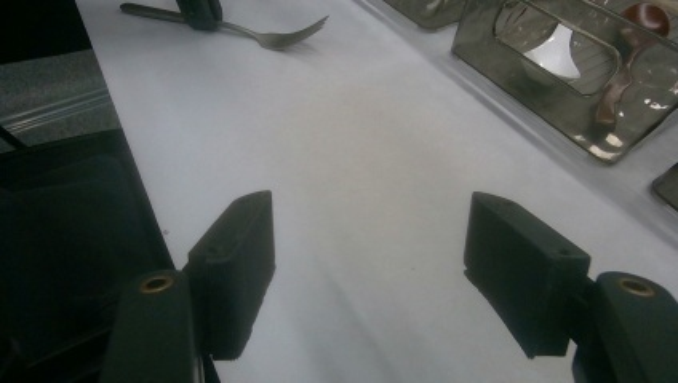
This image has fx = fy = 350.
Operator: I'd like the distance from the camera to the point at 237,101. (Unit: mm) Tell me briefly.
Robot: The distance from the camera to the point at 237,101 is 243 millimeters.
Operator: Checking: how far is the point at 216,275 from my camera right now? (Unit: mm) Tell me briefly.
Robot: From the viewpoint of this photo, the point at 216,275 is 66 millimeters away.
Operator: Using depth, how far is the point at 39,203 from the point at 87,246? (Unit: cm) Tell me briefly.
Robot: The point at 39,203 and the point at 87,246 sit about 5.9 centimeters from each other.
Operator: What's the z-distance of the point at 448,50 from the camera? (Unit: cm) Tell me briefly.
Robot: The point at 448,50 lies at roughly 29.2 centimeters from the camera.
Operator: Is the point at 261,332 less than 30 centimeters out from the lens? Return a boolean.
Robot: True
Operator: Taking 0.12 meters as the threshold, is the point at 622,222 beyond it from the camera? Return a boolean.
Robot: True
